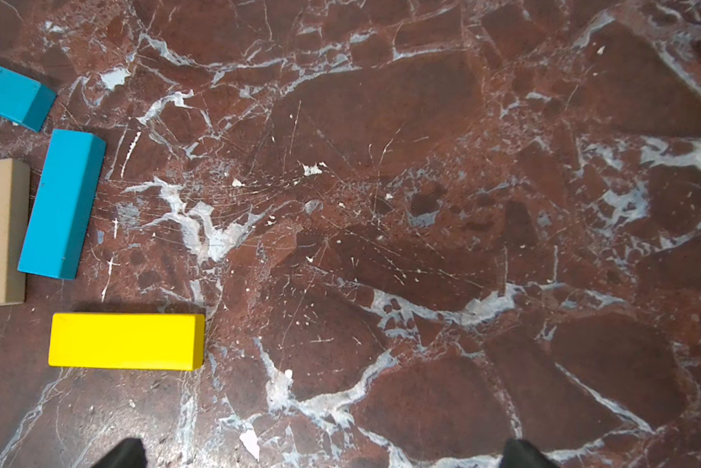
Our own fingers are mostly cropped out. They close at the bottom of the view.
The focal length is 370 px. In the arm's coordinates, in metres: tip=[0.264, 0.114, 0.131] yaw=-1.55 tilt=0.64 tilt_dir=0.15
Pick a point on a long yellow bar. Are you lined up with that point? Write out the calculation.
Long yellow bar: pixel (126, 341)
Going straight down, the gripper lands at: (345, 372)
Error right in the image ≈ -0.130 m
Error up in the image ≈ 0.017 m
Image right, in the arm's axes = (cos(yaw), sin(yaw)) = (cos(-1.55), sin(-1.55)) = (0.021, -1.000)
Image up, in the arm's axes = (-sin(yaw), cos(yaw)) = (1.000, 0.021)
Move = error right × image right + error up × image up = -0.130 × (0.021, -1.000) + 0.017 × (1.000, 0.021) = (0.014, 0.130) m
Target = tip + move = (0.264, 0.114) + (0.014, 0.130) = (0.278, 0.244) m
Length of the move = √(0.014² + 0.130²) = 0.131 m
Lined up (within 0.02 m)? 0.131 ≥ 0.02, so no
